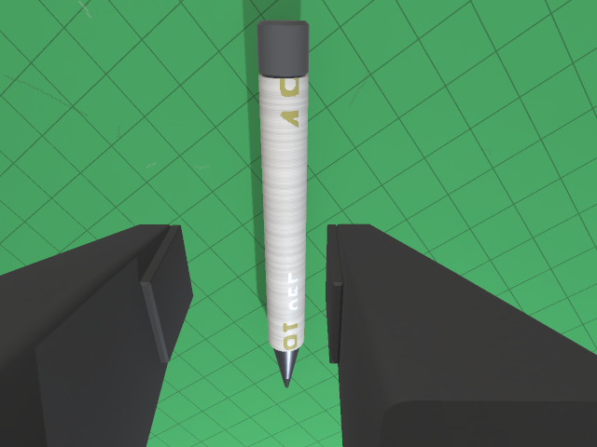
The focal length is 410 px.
In this image, the depth of the point at (281, 408) is roughly 20.4 centimetres.
Relative to the camera, the point at (492, 280) sits at a depth of 16.5 centimetres.
In this image, the depth of the marker seen at (284, 181) is roughly 13.3 centimetres.
Between the point at (200, 68) and the point at (493, 233), the one that comes first in depth is the point at (200, 68).
